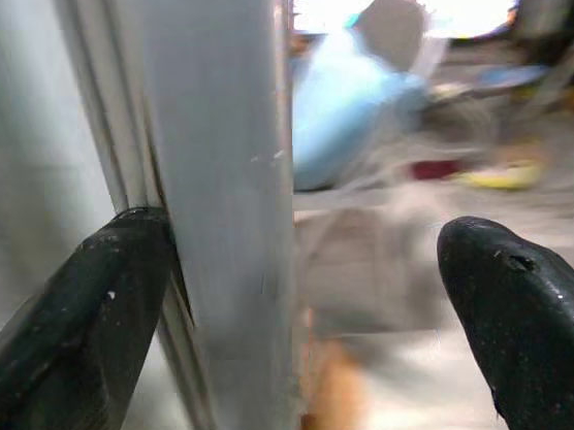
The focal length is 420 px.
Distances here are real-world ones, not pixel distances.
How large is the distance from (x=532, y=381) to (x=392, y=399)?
889 mm

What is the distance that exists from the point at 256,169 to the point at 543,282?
5.5 cm

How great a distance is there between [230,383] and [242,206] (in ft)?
0.205

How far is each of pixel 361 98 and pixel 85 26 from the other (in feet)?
2.150

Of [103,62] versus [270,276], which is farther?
[270,276]

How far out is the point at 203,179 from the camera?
0.280 feet

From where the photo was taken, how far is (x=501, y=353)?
0.075 meters

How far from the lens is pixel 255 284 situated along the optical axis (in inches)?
4.06

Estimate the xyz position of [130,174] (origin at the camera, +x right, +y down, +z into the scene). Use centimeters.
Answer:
(-3.4, -0.9, 9.1)

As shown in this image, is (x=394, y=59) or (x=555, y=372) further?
(x=394, y=59)

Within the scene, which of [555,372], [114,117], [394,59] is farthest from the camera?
[394,59]

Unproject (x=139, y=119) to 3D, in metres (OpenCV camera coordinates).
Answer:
(-0.029, -0.019, 0.083)

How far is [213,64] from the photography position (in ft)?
0.239

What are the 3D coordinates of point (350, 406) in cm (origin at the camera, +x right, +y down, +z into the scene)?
(12.7, 38.3, 84.0)

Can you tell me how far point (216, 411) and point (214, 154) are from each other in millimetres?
92

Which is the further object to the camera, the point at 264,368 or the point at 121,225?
the point at 264,368

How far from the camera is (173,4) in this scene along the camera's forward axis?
0.222ft

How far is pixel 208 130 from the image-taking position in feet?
0.261

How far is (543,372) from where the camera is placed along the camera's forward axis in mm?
65

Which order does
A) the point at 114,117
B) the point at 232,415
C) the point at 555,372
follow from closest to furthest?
the point at 555,372 → the point at 114,117 → the point at 232,415

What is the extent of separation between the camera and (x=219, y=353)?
0.116 m

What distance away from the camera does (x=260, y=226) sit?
95mm

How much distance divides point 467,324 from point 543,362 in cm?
2.3
